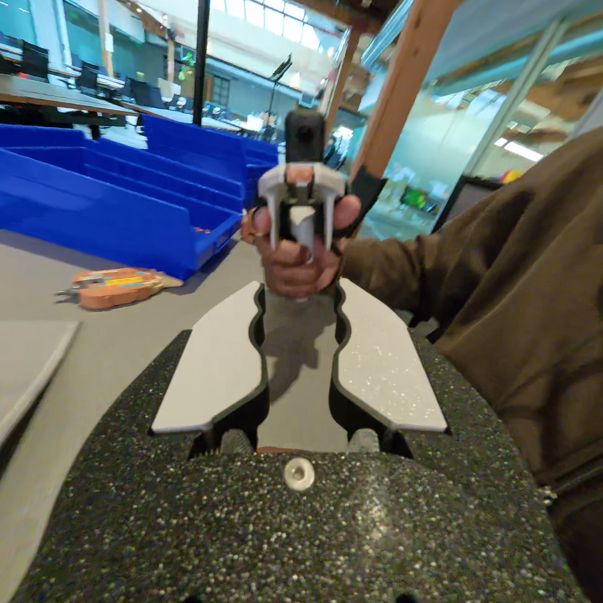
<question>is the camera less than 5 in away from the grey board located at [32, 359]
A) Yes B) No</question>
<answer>B)</answer>
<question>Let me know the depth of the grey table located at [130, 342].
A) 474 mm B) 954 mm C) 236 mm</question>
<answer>C)</answer>
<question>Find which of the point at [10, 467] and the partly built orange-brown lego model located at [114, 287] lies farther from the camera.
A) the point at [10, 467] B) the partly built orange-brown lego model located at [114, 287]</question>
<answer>B)</answer>
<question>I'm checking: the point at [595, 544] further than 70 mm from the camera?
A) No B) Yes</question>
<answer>B)</answer>
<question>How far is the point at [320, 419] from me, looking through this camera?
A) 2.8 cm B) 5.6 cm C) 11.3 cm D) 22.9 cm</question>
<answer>D)</answer>
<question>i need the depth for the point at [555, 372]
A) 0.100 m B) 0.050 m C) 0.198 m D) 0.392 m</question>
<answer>C)</answer>
